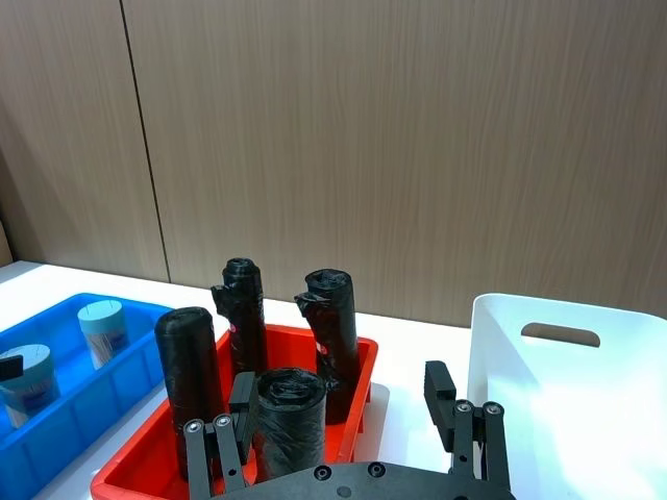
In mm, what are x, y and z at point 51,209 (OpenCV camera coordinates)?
(-537, -78, 780)

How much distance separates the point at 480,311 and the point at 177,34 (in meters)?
0.558

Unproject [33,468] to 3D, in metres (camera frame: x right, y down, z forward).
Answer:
(-0.256, 0.187, 0.350)

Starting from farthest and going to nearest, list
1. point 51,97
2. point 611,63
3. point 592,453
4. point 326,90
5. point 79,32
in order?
point 51,97
point 79,32
point 326,90
point 611,63
point 592,453

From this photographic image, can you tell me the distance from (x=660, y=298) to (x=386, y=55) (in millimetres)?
465

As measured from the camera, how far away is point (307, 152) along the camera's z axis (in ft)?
1.937

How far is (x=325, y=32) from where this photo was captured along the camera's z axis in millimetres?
526

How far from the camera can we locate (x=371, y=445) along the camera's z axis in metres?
0.414

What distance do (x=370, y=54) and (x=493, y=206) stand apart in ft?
0.830

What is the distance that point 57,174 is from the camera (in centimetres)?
74.3

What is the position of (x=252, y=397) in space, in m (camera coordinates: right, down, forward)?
(-0.029, 0.053, 0.148)

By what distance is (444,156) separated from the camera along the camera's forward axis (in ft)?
1.760

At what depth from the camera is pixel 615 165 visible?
1.576 ft

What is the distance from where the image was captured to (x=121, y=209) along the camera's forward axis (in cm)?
73.2

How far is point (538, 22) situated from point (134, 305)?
1.943 ft

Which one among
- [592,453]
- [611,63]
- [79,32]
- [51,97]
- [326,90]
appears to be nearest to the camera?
[592,453]

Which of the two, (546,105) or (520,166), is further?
(520,166)

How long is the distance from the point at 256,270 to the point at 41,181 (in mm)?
588

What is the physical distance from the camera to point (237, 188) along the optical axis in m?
0.647

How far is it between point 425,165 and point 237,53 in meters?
0.305

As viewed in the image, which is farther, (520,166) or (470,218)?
(470,218)

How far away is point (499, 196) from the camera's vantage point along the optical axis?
20.97 inches
